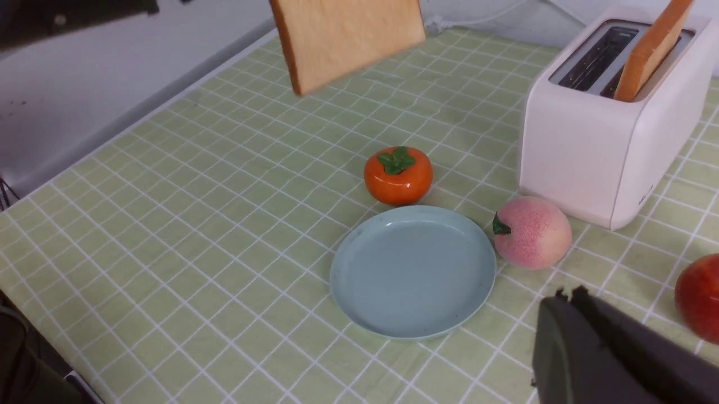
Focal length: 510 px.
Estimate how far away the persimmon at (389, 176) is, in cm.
64.3
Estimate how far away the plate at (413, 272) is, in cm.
57.8
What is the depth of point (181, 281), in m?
0.66
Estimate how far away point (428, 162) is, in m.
0.65
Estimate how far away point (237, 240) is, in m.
0.69
